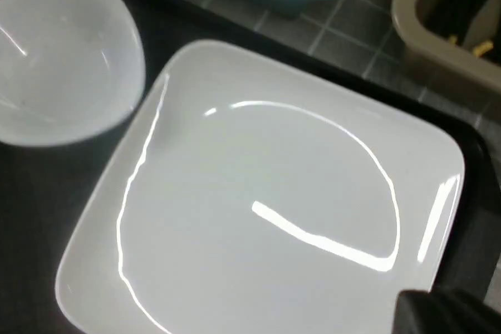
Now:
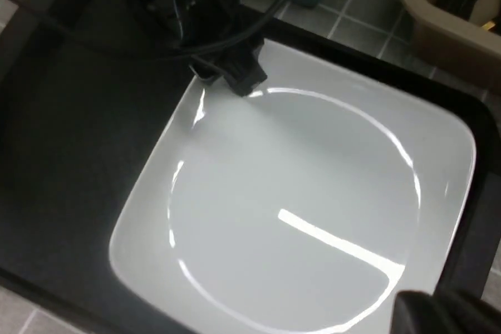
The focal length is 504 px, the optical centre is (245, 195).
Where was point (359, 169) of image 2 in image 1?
[339, 201]
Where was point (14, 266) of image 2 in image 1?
out of view
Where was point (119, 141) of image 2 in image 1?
[69, 162]
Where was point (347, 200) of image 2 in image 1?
[325, 236]
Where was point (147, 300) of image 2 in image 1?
out of view
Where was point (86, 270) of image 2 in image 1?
[27, 314]
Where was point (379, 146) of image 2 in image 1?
[363, 175]
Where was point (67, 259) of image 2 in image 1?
[5, 300]
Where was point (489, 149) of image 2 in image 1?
[482, 183]
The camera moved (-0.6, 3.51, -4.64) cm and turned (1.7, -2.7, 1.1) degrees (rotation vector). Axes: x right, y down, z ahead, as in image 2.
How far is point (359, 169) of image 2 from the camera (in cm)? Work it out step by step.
In image 1: (339, 201)
Lens distortion: small
Without the rotation = (339, 201) rotated by (-1.7, 2.7, -1.1) degrees = (364, 214)
Parallax in y = 214 - 169 = 45 px
Pixels from centre = 214 - 195 = 19 px
Depth = (focal length × move down - pixels from centre × move ahead) / parallax = (504 × 3.51 - 19 × (-4.64)) / 45 = (1769.04 - (-88.16)) / 45 = 1857.2 / 45 = 41.3 cm
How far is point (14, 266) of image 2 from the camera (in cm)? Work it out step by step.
In image 1: out of view, so can't triangulate
Estimated depth ≈ 40.0 cm
